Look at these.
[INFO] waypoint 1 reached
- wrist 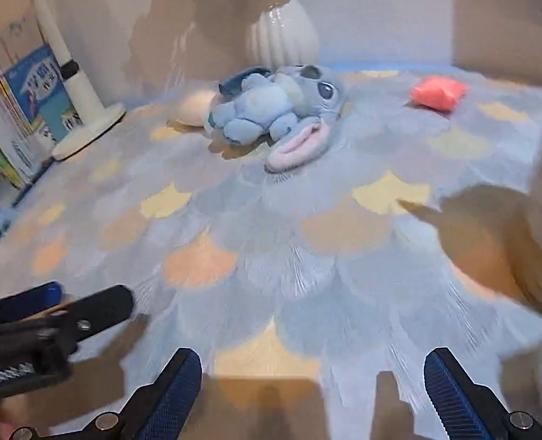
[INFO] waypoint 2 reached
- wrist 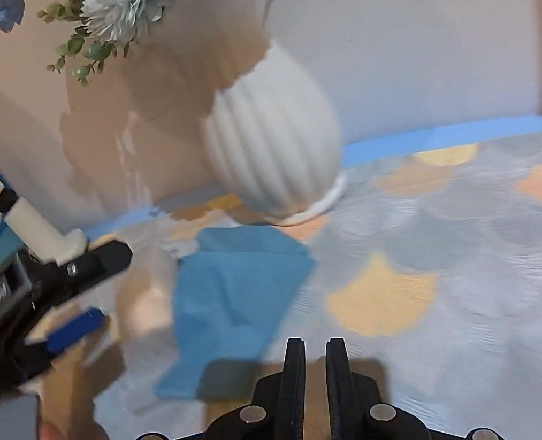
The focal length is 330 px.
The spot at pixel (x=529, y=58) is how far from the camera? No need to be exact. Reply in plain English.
Close to 186mm.

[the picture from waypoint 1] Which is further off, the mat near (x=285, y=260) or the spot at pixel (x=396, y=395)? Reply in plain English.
Farther: the mat near (x=285, y=260)

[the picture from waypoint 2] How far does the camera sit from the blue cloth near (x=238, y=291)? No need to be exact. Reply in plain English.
I'd say 201mm.

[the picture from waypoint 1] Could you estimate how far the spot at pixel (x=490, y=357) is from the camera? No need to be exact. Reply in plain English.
About 125mm from the camera.

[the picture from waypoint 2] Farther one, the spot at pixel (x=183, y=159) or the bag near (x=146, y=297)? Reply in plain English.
The spot at pixel (x=183, y=159).

